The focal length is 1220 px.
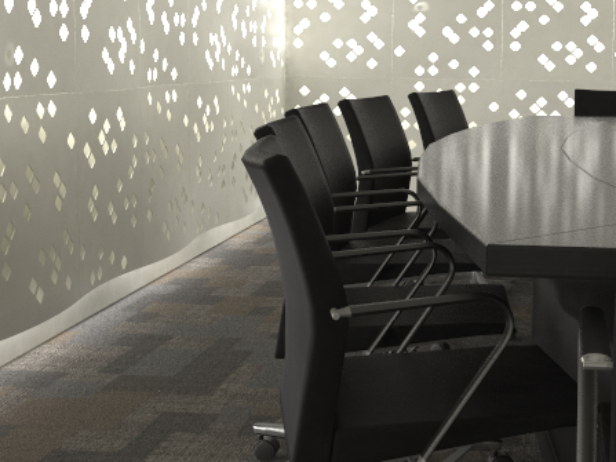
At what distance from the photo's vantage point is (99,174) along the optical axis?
4.09 meters

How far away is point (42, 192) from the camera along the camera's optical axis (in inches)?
144

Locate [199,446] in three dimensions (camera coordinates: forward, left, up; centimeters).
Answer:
(283, 24, -49)

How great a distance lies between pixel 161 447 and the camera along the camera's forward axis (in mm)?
2836

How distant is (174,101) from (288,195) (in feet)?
11.3

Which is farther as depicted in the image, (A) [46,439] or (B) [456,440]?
(A) [46,439]

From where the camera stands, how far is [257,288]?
468cm

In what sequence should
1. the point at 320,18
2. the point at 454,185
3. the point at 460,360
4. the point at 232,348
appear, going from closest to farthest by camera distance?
the point at 460,360 → the point at 454,185 → the point at 232,348 → the point at 320,18

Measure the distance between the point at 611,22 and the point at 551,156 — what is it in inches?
149

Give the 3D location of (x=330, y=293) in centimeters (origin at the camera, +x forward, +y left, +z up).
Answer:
(169, -3, -9)

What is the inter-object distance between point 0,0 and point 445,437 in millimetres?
2117

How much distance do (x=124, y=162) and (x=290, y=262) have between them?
2.63 meters

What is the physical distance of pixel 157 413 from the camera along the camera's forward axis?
3100 millimetres

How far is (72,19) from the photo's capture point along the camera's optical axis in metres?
3.83

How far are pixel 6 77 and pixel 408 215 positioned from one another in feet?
4.18

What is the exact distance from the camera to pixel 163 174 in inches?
187

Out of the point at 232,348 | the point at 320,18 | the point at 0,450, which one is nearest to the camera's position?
the point at 0,450

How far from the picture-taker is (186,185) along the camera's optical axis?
5039mm

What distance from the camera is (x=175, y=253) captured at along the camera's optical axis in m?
4.86

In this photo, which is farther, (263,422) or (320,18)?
(320,18)

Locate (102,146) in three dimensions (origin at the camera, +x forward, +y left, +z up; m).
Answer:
(4.09, 0.67, 0.28)

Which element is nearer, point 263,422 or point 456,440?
point 456,440

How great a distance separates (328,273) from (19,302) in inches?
79.0
